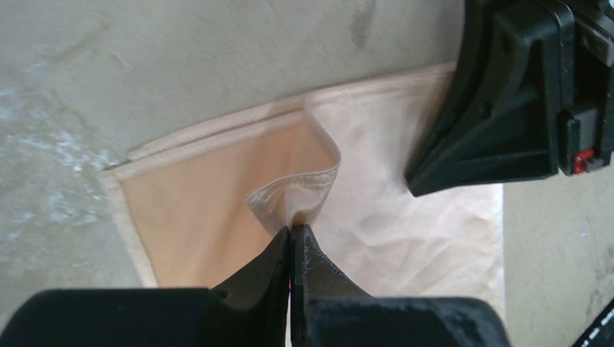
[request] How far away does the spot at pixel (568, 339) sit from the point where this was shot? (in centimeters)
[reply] Its depth is about 31.0 cm.
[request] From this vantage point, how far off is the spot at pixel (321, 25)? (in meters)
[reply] It's roughly 0.186 m from the lens.
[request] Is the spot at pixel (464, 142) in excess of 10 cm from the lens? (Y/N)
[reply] Y
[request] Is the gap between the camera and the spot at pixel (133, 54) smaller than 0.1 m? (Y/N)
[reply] N
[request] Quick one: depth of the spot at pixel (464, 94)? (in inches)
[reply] 6.6 in or so.
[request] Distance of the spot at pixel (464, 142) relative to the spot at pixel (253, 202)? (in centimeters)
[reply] Roughly 11.5 cm.
